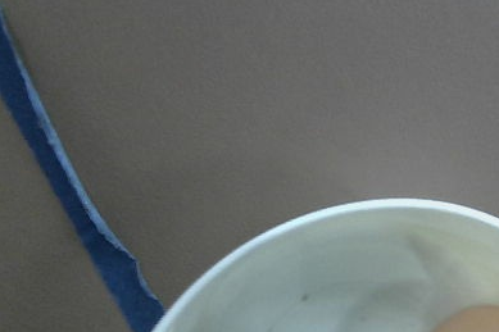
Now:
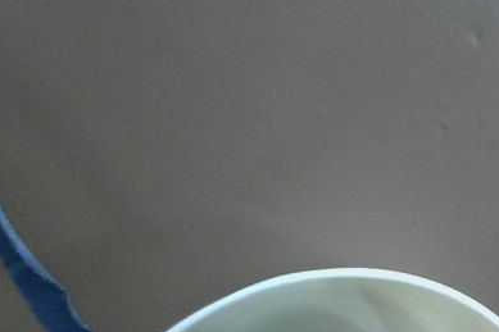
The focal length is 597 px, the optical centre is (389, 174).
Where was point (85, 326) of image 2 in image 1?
[153, 293]
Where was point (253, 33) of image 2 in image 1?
[326, 8]
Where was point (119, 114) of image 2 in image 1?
[194, 84]
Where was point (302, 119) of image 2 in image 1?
[370, 95]
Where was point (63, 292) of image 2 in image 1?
[133, 259]
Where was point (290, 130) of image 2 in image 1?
[358, 105]
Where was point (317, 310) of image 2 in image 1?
[381, 285]
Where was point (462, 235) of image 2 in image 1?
out of view
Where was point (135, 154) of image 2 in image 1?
[208, 124]
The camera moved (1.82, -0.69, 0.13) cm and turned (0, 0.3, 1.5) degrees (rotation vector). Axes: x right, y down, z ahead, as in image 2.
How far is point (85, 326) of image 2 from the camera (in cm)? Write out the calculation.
Match in image 1: (153, 293)
Lens distortion: small
With the camera's turn undone = (153, 293) rotated by (0, -0.3, -1.5) degrees = (153, 299)
Shift in x = 153 − 85 = 68 px
Pixels from centre = 153 − 389 = -236 px
Depth = (focal length × move right − pixels from centre × move ahead) ÷ shift = (597 × 1.82 − (-236) × 0.13) ÷ 68 = (1086.54 − (-30.68)) ÷ 68 = 1117.22 ÷ 68 = 16.4 cm
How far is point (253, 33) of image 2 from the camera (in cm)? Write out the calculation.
Match in image 1: (326, 8)
Lens distortion: small
With the camera's turn undone = (326, 8) rotated by (0, -0.3, -1.5) degrees = (319, 10)
Shift in x = 319 − 253 = 66 px
Pixels from centre = 319 − 389 = -70 px
Depth = (focal length × move right − pixels from centre × move ahead) ÷ shift = (597 × 1.82 − (-70) × 0.13) ÷ 66 = (1086.54 − (-9.1)) ÷ 66 = 1095.64 ÷ 66 = 16.6 cm
